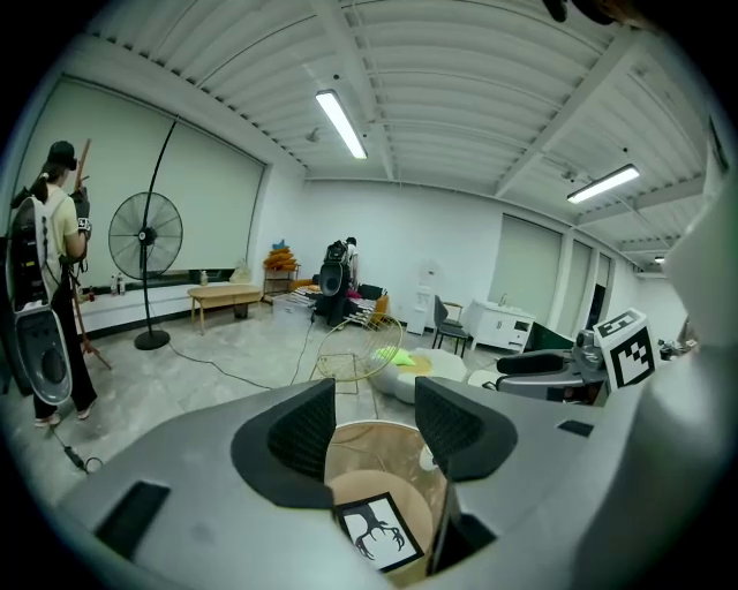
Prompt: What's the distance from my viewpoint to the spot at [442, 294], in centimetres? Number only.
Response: 289.9

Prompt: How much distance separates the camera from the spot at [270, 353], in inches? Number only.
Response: 60.0

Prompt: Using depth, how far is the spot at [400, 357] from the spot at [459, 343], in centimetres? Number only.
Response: 155.0

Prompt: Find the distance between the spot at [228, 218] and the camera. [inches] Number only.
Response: 80.2

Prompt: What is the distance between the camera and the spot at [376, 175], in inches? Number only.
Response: 107.3

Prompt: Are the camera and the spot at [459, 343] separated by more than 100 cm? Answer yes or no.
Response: Yes.

